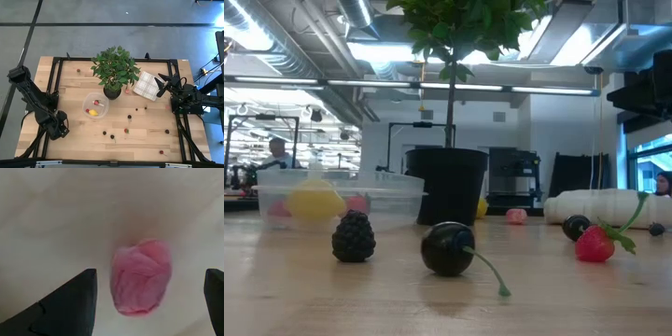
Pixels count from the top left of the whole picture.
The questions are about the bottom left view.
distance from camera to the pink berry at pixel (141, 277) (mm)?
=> 99 millimetres
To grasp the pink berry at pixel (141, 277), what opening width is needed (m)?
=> 0.022 metres
